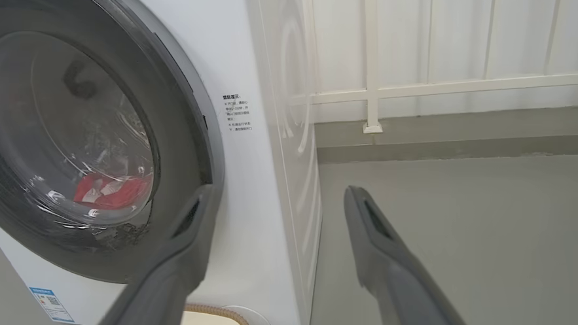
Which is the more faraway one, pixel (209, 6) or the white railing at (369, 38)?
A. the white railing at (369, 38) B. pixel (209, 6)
A
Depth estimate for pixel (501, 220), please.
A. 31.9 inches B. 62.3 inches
A
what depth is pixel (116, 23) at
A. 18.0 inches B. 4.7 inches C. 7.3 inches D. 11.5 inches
D
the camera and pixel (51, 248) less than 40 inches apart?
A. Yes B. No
A
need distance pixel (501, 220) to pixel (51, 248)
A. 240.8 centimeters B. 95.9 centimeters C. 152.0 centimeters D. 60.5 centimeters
B
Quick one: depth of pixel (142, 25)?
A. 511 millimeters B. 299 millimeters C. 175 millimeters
B
